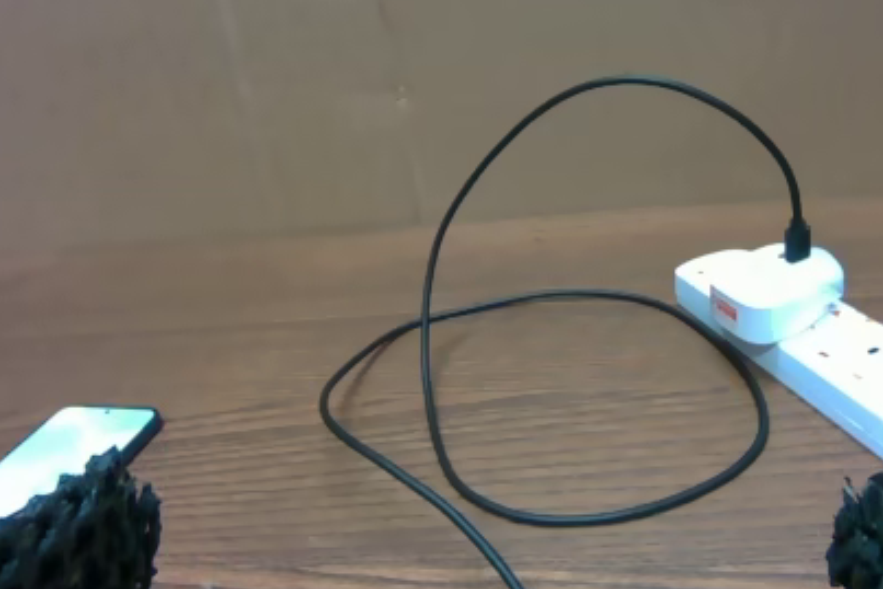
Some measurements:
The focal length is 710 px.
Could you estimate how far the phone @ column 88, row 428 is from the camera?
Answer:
The camera is 419 mm from the phone @ column 88, row 428.
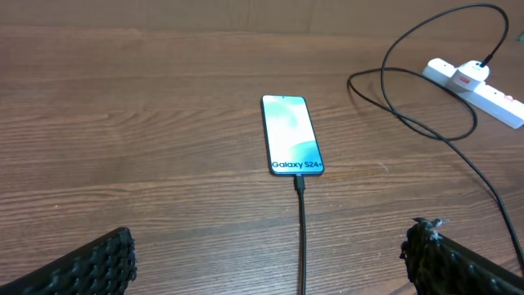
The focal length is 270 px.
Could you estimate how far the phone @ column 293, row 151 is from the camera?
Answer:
The camera is 379 mm from the phone @ column 293, row 151.
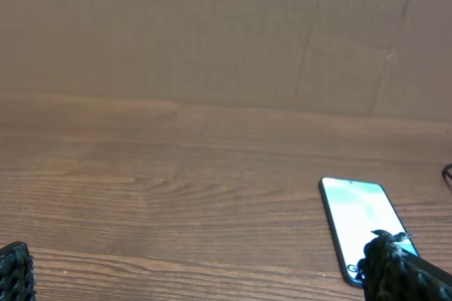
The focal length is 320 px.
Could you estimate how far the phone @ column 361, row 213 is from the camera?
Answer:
The camera is 357 mm from the phone @ column 361, row 213.
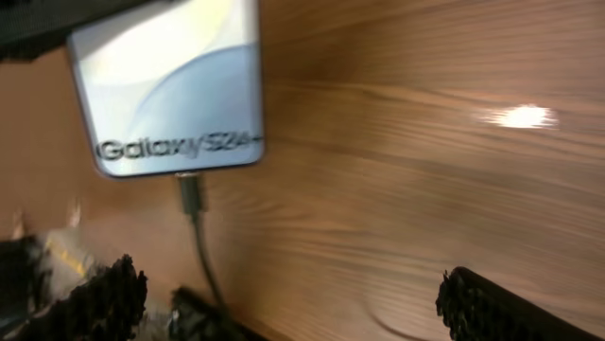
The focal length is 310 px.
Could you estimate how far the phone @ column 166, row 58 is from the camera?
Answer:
The camera is 130 mm from the phone @ column 166, row 58.
